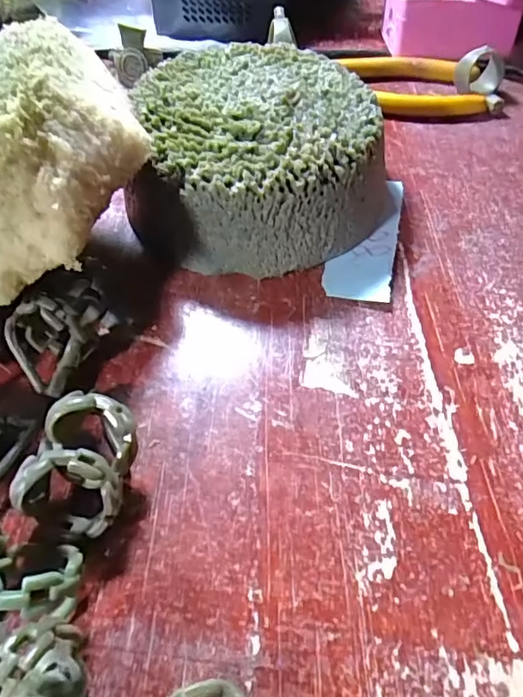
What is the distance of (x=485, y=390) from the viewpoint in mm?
174

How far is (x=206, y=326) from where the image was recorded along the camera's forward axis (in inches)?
7.58

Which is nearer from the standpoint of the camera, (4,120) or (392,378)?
(4,120)

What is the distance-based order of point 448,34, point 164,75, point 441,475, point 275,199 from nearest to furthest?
point 441,475, point 275,199, point 164,75, point 448,34

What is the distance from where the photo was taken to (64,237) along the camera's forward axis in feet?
0.509

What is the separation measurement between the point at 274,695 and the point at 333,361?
94mm

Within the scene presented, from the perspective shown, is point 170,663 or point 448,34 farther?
point 448,34

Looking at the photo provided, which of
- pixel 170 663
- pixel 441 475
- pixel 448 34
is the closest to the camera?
pixel 170 663

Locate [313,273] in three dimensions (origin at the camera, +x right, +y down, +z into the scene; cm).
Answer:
(2.1, -3.0, 20.6)

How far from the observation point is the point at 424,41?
274 millimetres

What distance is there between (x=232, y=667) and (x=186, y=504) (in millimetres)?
42

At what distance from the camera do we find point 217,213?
184mm

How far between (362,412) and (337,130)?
102mm

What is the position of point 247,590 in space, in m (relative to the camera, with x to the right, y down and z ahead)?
(-0.003, 0.062, 0.145)

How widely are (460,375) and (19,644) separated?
140 millimetres

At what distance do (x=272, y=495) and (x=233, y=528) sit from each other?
0.046 ft

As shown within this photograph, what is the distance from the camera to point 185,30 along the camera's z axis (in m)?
0.304

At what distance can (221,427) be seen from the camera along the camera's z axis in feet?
0.562

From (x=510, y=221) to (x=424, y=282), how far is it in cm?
5.6

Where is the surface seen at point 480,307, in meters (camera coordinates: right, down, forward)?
(0.082, -0.015, 0.193)

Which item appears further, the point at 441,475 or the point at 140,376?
the point at 140,376

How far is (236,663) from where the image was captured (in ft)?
0.448

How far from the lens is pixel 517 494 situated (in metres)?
0.155
